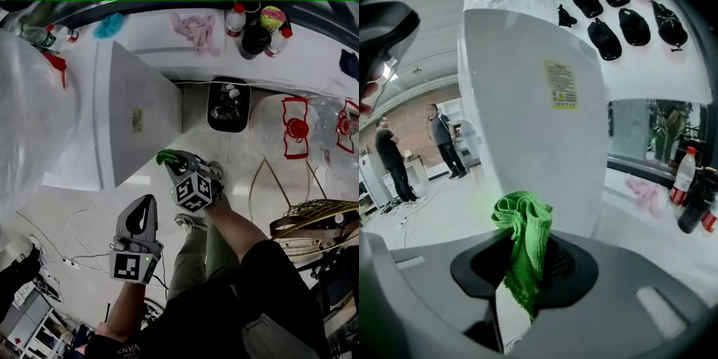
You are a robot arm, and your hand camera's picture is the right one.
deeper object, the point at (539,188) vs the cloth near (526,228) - The point at (539,188)
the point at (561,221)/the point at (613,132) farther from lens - The point at (613,132)
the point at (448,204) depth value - 1.297 metres
